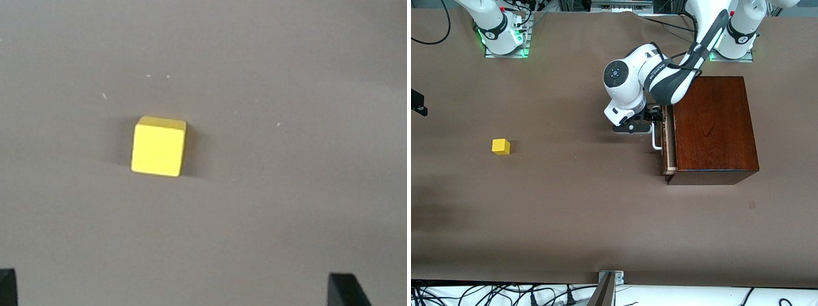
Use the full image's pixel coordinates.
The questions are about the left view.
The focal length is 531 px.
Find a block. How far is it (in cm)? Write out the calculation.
Position in the image: (160, 145)
Opposite edges: (156, 175), (161, 118)
Size in the image = sqrt((161 - 156)**2 + (175 - 118)**2) = 57 px
Physical size ~ 5.9 cm
Distance from the camera = focal length * physical size / size in the image = 531 * 5.9 / 57 = 55.0 cm
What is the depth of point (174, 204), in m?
0.59
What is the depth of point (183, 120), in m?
0.58
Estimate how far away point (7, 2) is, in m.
0.57
